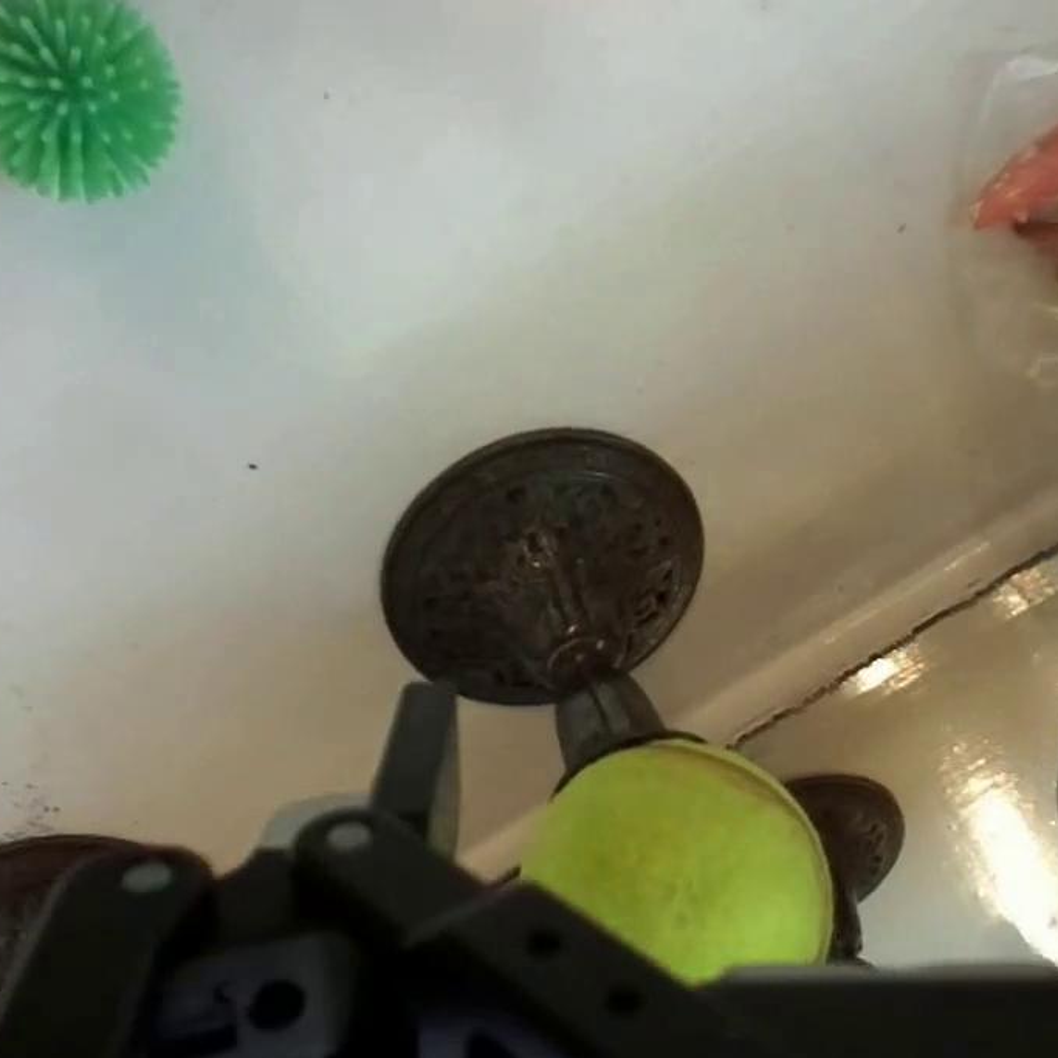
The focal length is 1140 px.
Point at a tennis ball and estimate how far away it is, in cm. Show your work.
Position in the image: (674, 846)
Opposite edges: (574, 779), (828, 943)
Span in the image = √((828 - 574)² + (943 - 779)²) = 302 px
Actual span ≈ 5.7 cm
Depth = focal length × actual span / span in the image = 1140 × 5.7 / 302 = 21.5 cm
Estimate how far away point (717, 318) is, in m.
0.288
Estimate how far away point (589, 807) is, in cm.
22.3
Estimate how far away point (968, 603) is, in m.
0.370
